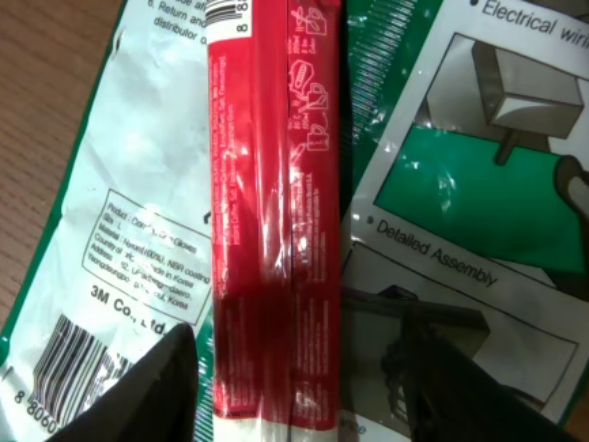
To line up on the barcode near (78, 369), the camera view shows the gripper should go down.
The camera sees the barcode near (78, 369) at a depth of twelve centimetres.
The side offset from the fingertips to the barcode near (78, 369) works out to five centimetres to the left.
